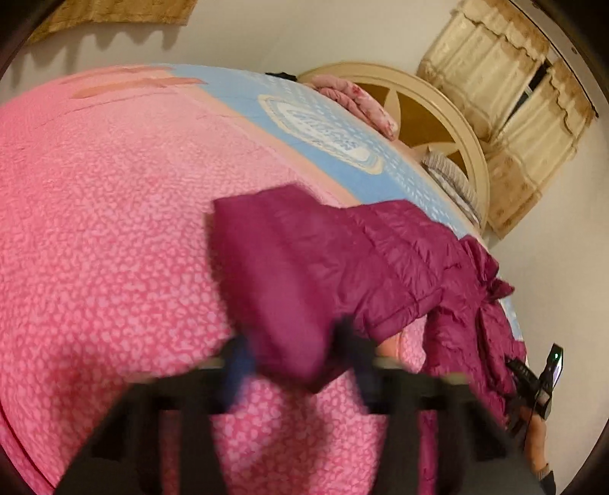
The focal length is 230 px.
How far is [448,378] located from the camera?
0.061 metres

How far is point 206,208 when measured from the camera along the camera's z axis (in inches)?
5.71

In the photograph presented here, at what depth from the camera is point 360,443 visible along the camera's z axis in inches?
3.93

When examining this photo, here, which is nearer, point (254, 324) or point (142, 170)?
point (254, 324)

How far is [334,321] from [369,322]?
57 millimetres

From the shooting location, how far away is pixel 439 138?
51.16 inches

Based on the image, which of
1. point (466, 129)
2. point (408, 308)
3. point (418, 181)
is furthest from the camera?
point (466, 129)

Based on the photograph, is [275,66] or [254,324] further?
[275,66]

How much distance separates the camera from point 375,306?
0.540 ft

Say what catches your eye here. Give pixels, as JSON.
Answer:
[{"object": "jacket", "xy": [305, 263]}]

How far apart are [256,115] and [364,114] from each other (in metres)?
0.980

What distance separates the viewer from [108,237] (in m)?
0.093

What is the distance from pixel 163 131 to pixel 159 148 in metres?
0.034

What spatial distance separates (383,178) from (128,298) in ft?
1.567

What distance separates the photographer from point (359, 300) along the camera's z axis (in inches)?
6.16

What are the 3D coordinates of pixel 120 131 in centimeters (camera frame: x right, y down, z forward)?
(-16.0, -11.6, 13.9)

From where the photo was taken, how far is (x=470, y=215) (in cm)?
120.0

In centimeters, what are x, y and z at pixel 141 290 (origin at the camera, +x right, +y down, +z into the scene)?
(-7.4, 1.5, 9.1)
